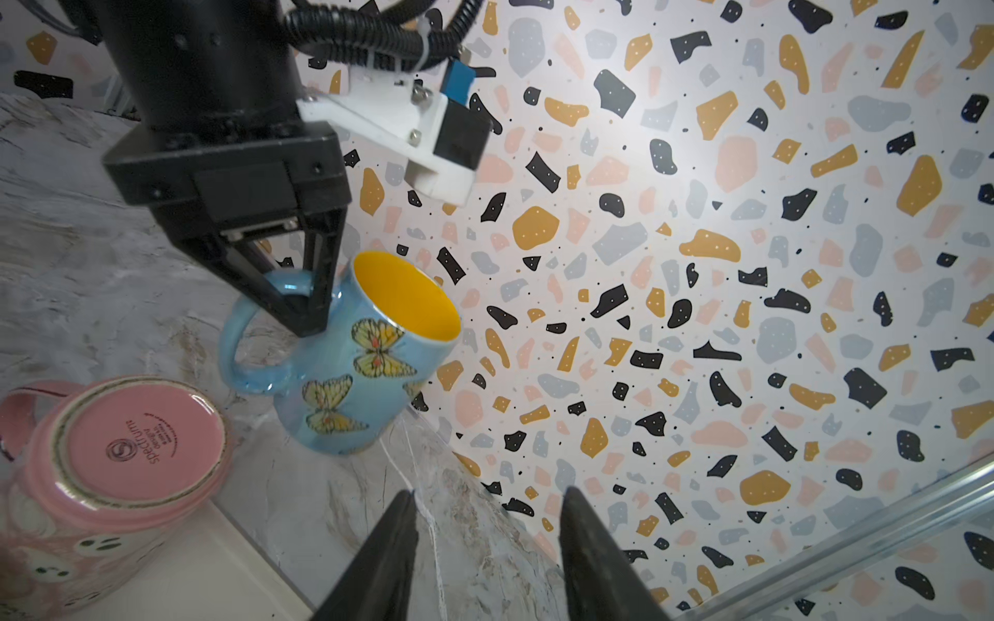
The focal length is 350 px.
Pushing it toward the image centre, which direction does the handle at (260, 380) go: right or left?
right
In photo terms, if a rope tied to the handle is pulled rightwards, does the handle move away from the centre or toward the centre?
toward the centre
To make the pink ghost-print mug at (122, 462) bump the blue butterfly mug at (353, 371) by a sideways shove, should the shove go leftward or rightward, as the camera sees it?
rightward
